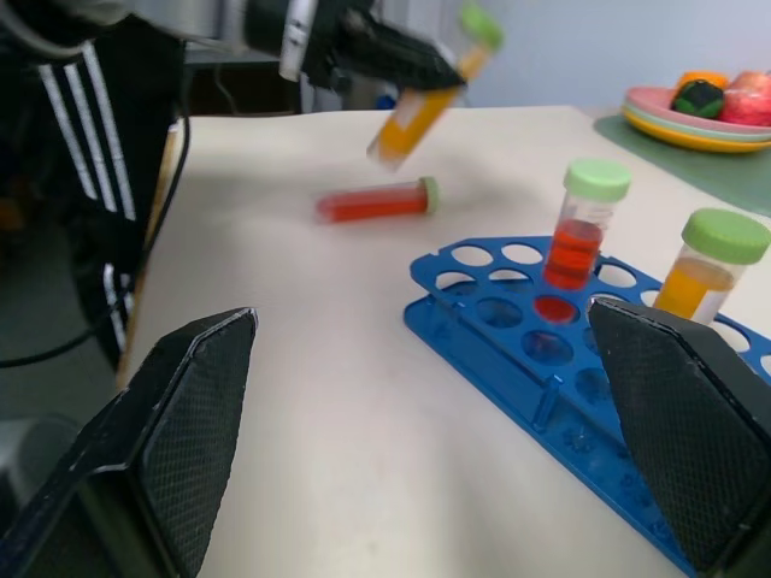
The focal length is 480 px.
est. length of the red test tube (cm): 10.6
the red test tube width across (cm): 2.7
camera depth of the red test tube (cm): 41.1
